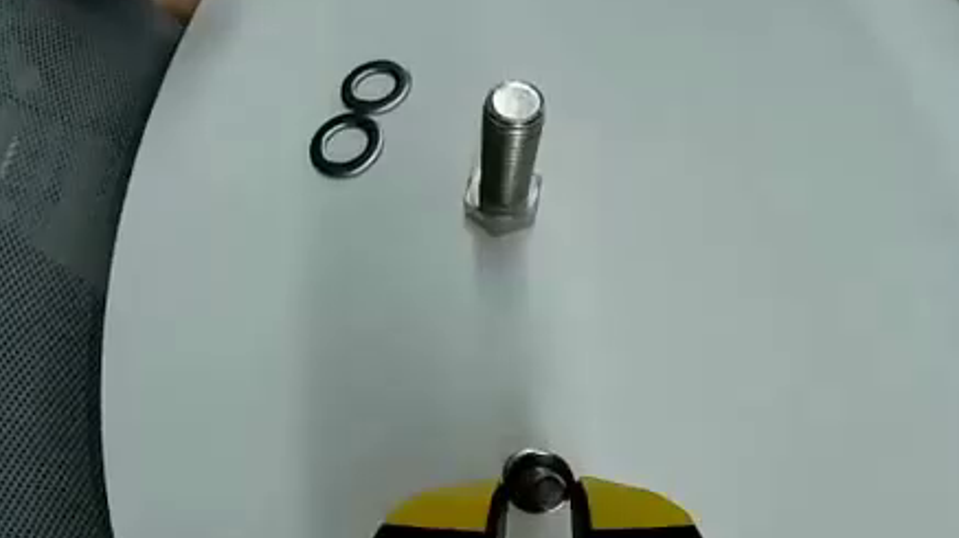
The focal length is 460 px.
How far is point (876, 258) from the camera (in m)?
0.206
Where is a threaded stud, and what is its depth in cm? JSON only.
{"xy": [510, 154], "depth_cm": 14.6}
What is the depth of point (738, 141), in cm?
22.0
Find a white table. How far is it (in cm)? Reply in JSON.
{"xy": [777, 194], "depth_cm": 21.1}
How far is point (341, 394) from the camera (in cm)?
16.4
